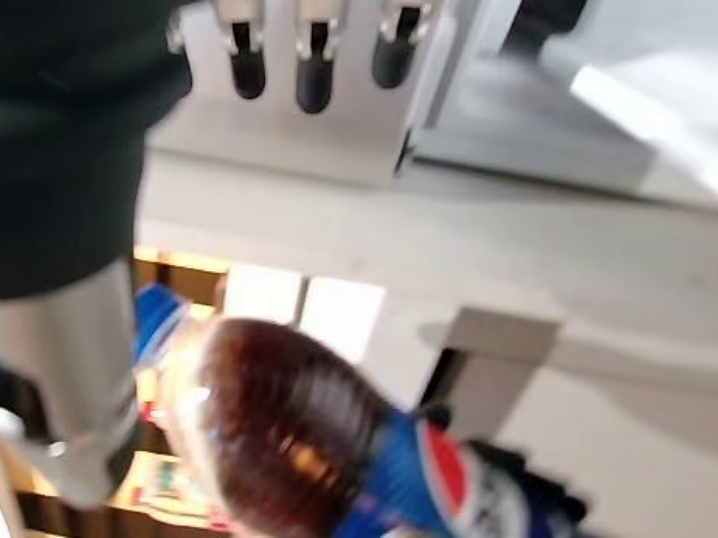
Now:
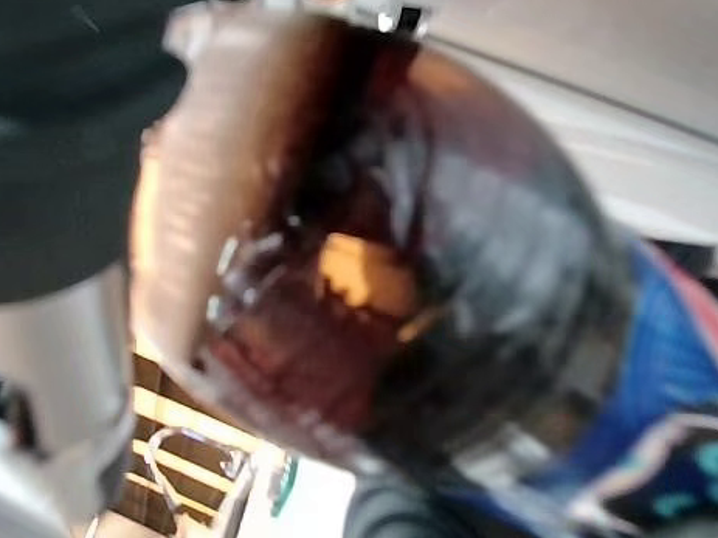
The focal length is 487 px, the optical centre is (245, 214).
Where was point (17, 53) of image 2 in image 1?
on the gripper
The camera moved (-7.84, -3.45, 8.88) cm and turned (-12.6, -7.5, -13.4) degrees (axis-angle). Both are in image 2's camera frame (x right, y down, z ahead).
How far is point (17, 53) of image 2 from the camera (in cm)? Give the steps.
In image 1: it moves with the camera, so can't triangulate
Depth ≈ 4.8 cm
